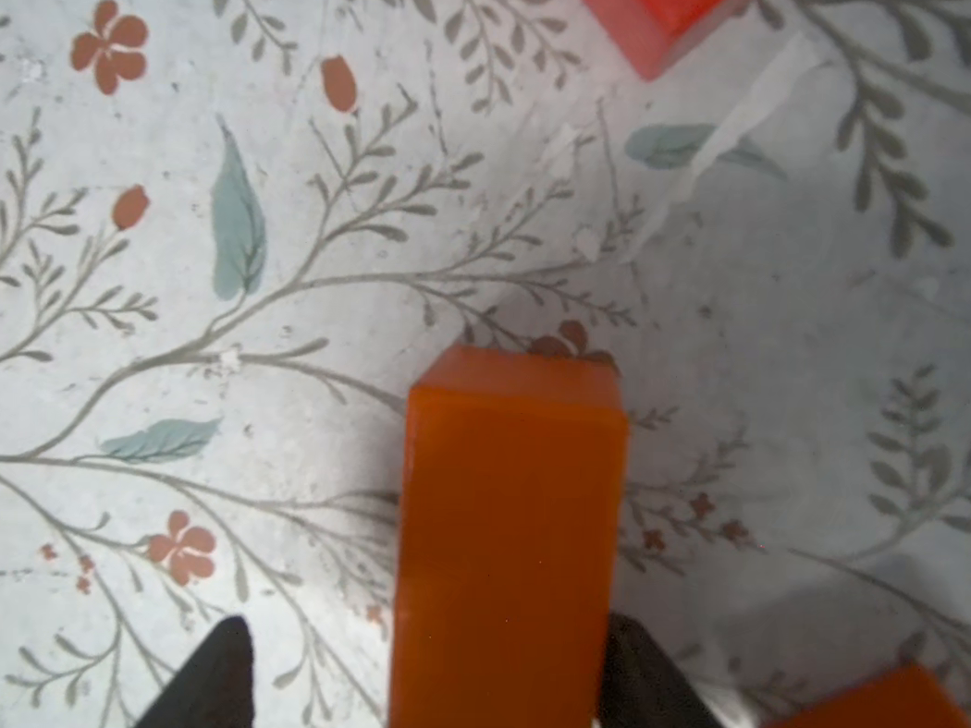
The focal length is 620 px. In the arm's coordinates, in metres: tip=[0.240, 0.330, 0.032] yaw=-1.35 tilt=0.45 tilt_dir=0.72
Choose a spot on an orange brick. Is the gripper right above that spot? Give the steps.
Orange brick: pixel (508, 573)
Where the gripper would land: (437, 655)
Error right in the image ≈ 0.011 m
Error up in the image ≈ 0.018 m
Image right, in the arm's axes = (cos(yaw), sin(yaw)) = (cos(-1.35), sin(-1.35)) = (0.219, -0.976)
Image up, in the arm's axes = (-sin(yaw), cos(yaw)) = (0.976, 0.219)
Move = error right × image right + error up × image up = 0.011 × (0.219, -0.976) + 0.018 × (0.976, 0.219) = (0.020, -0.007) m
Goal = tip + move = (0.240, 0.330) + (0.020, -0.007) = (0.260, 0.323) m
Length of the move = √(0.020² + (-0.007)²) = 0.021 m
Lined up (within 0.02 m)? 0.021 ≥ 0.02, so no
